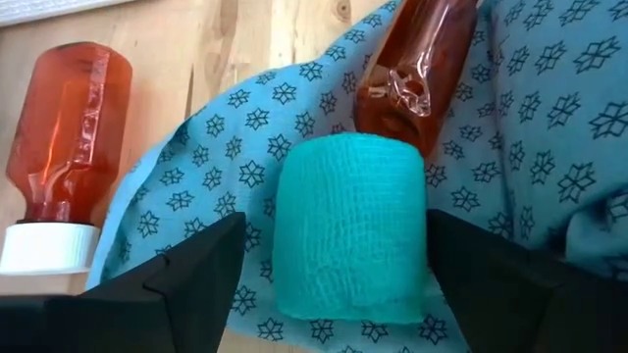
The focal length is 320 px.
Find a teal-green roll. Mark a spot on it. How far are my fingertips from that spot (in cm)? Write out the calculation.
Where the fingertips would meet: at (343, 229), depth ≈ 10.9 cm
Teal-green roll: at (349, 261), depth ≈ 8.7 cm
Forward = object depth − fingertip depth = 8.7 − 10.9 = -2.2 cm
Right of the fingertips ≈ 0.0 cm
Down from the fingertips ≈ 0.5 cm
Distance = √(forward² + right² + down²) = √((-2.2)² + 0.0² + 0.5²) = 2.3 cm
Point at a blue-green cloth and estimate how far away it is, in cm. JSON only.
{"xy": [526, 171], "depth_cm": 8.9}
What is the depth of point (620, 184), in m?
0.061
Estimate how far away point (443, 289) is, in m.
0.095
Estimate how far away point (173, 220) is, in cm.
11.7
